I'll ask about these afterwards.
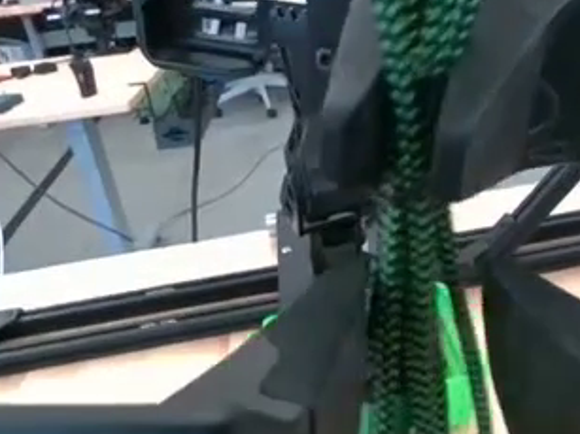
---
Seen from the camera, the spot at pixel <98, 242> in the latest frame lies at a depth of 9 ft.
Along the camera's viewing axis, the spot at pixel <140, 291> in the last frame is 2 ft out.
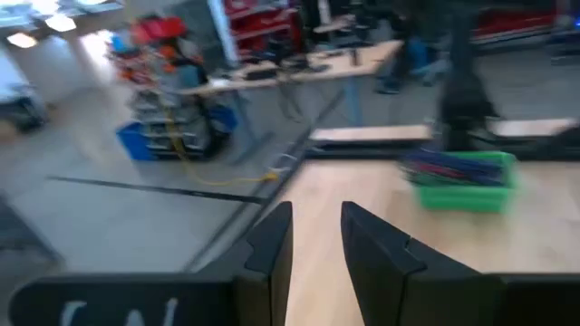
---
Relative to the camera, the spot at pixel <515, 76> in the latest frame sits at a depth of 10 ft.
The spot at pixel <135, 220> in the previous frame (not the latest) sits 9 ft from the camera.
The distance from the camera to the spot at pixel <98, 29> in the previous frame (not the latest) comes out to 7 ft.
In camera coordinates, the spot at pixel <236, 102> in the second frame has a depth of 9 ft.
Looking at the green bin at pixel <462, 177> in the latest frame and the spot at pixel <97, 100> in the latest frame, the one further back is the spot at pixel <97, 100> in the latest frame.
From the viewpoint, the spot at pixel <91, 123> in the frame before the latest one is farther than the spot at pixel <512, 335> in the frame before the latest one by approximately 6 ft.
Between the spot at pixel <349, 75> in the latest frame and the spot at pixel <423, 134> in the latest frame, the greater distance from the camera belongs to the spot at pixel <349, 75> in the latest frame.
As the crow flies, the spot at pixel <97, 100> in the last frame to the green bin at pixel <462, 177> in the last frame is 20 ft.
